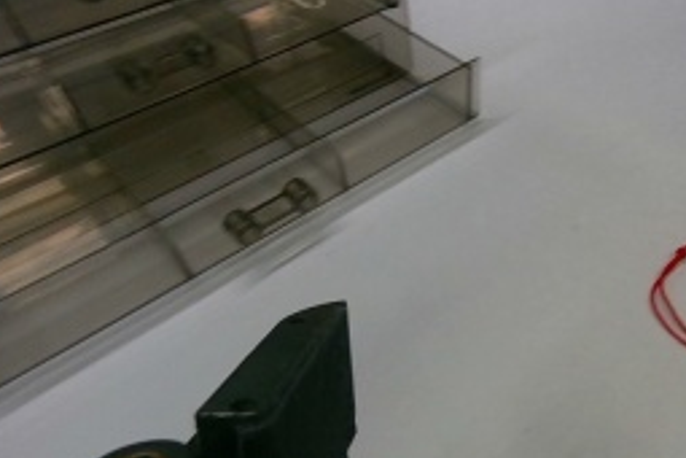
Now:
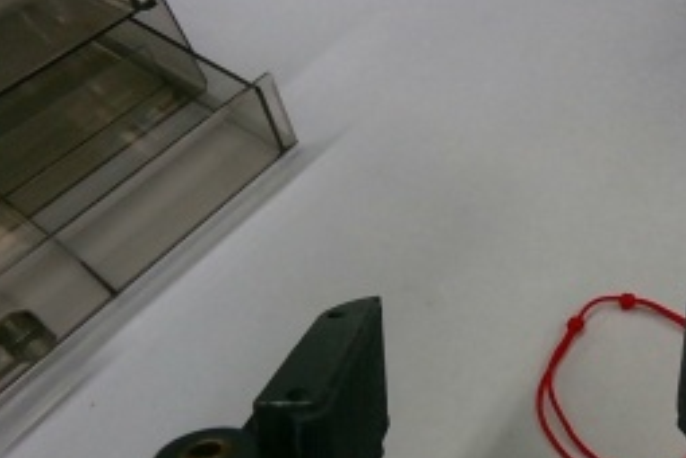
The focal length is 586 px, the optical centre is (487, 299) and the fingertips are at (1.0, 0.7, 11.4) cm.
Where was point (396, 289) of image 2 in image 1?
[548, 216]
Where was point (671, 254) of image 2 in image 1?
out of view
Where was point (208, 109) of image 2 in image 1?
[414, 84]
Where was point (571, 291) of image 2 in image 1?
[680, 232]
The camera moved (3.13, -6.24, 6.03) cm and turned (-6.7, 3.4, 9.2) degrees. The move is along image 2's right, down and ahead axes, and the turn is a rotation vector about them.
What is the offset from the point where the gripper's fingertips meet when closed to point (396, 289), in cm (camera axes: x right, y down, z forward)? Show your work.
Match in image 1: (548, 216)
Lens distortion: small
Without the rotation = (548, 216) rotated by (6.7, -3.4, -9.2) degrees = (494, 139)
Parallax in y = 139 - 289 = -150 px
Pixels from centre = 139 - 299 = -160 px
Depth = (focal length * move down - pixels from centre * move ahead) / parallax = (586 * (-6.24) - (-160) * 6.03) / (-150) = (-3656.64 - (-964.8)) / (-150) = -2691.84 / (-150) = 17.9 cm
Right of the camera = (x - centre x) * depth / focal length = (396 - 487) * 17.9 / 586 = -2.8 cm
Down from the camera = (y - centre y) * depth / focal length = (289 - 299) * 17.9 / 586 = -0.3 cm
Offset = (right, down, depth) - fingertips = (-2.8, -0.3, 17.9) - (1.0, 0.7, 11.4) = (-3.8, -1.0, 6.5) cm
Would the fingertips close on that exact spot? no
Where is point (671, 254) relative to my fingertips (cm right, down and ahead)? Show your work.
Match in image 1: out of view, so can't triangulate
Depth by eye ≈ 18.0 cm
Right of the camera = (x - centre x) * depth / focal length = (671 - 487) * 18.0 / 586 = 5.7 cm
Down from the camera = (y - centre y) * depth / focal length = (254 - 299) * 18.0 / 586 = -1.4 cm
Offset = (right, down, depth) - fingertips = (5.7, -1.4, 18.0) - (1.0, 0.7, 11.4) = (4.7, -2.1, 6.6) cm
Would the fingertips close on that exact spot? no
